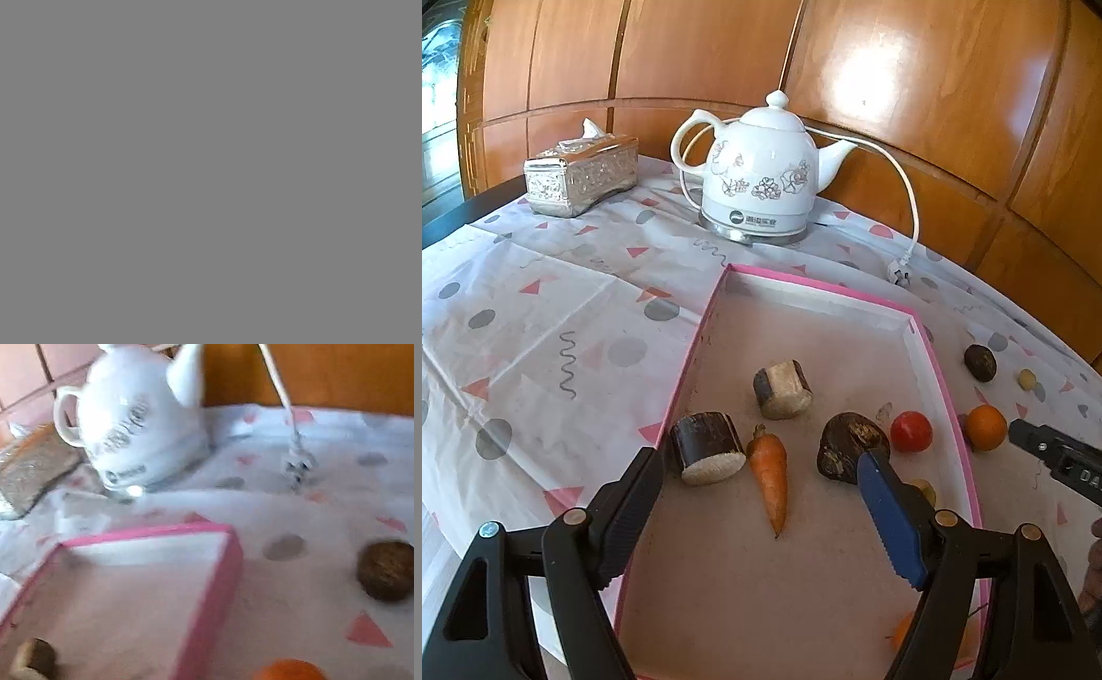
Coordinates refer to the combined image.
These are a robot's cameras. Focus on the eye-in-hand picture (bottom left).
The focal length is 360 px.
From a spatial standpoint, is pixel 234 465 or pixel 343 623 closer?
pixel 343 623

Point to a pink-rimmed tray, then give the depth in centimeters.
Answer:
(215, 606), 21.0 centimeters

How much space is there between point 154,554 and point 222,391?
0.295m

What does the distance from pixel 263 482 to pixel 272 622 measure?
0.572 ft

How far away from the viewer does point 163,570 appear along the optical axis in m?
0.281

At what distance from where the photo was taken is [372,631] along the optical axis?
17.9 cm

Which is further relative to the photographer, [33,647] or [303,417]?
[303,417]

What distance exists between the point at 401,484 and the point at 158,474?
258 mm

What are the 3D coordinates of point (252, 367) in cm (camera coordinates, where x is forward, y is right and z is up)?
(44.8, 4.8, 19.0)

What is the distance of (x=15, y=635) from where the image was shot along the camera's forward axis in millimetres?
269

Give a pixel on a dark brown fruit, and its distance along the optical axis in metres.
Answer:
(389, 570), 0.187 metres

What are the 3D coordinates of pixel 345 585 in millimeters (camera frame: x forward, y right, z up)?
(212, 86, -45)

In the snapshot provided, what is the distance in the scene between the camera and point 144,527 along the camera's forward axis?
33.9 cm

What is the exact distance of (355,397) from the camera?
0.385 metres

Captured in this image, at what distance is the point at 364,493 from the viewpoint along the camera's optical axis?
26.6 centimetres

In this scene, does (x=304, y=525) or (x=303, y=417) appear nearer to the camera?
(x=304, y=525)

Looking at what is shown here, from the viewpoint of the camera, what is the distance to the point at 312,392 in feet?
1.365

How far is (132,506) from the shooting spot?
1.274ft

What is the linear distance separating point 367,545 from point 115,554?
0.666 ft
